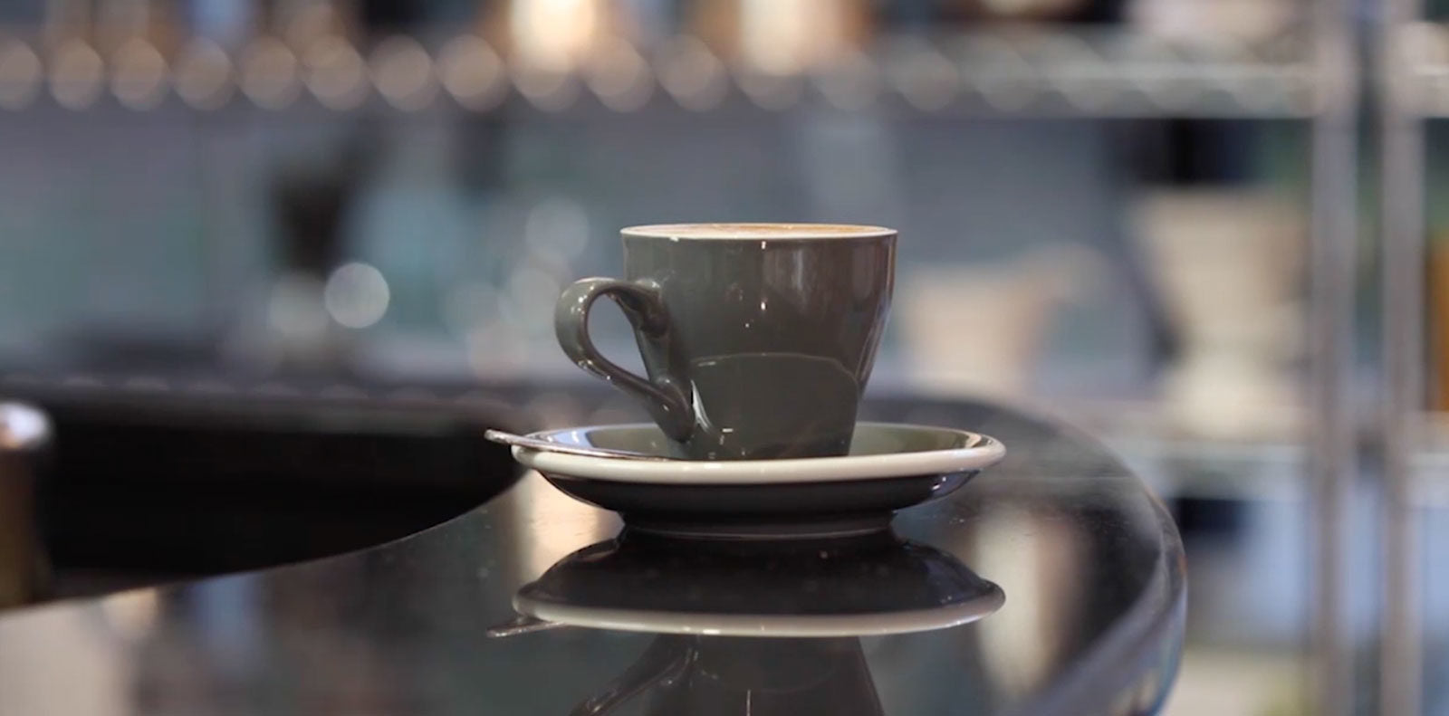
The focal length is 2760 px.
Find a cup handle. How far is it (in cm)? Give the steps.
Pixel: (642, 323)
Opposite edges: (574, 281), (690, 434)
Size in pixels = √((690 - 574)² + (434 - 281)²) = 192 px
Physical size ≈ 5.6 cm
Distance from the camera = focal length × physical size / size in pixels = 2760 × 5.6 / 192 = 80.5 cm
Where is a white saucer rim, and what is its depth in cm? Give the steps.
Pixel: (770, 470)
Opposite edges: (513, 457), (1004, 453)
Size in pixels = √((1004 - 513)² + (457 - 453)²) = 491 px
Physical size ≈ 13.3 cm
Distance from the camera = focal length × physical size / size in pixels = 2760 × 13.3 / 491 = 74.8 cm
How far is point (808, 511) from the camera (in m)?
0.75
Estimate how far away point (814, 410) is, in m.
0.81
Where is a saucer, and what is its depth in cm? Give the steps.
Pixel: (765, 484)
Opposite edges: (522, 463), (1004, 453)
Size in pixels = √((1004 - 522)² + (463 - 453)²) = 482 px
Physical size ≈ 13.2 cm
Distance from the camera = focal length × physical size / size in pixels = 2760 × 13.2 / 482 = 75.6 cm
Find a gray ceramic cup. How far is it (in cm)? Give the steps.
Pixel: (745, 330)
Opposite edges: (560, 334), (884, 328)
Size in pixels = √((884 - 560)² + (334 - 328)²) = 324 px
Physical size ≈ 9.5 cm
Distance from the camera = focal length × physical size / size in pixels = 2760 × 9.5 / 324 = 80.9 cm
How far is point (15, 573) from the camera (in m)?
0.91
